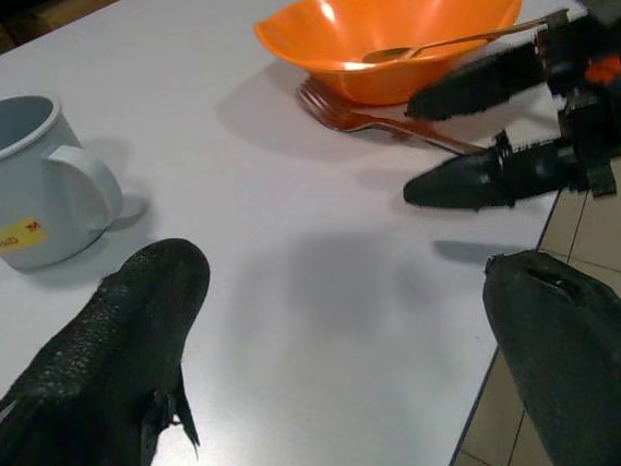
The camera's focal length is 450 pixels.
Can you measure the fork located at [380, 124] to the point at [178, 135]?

About 157 millimeters apart.

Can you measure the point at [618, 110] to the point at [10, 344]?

About 300 millimeters apart.

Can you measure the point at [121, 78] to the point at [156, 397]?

About 436 millimeters apart.

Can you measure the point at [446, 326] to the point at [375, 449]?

About 65 millimeters apart.

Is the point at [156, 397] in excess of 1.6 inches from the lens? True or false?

True

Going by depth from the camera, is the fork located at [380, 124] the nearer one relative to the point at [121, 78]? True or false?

True

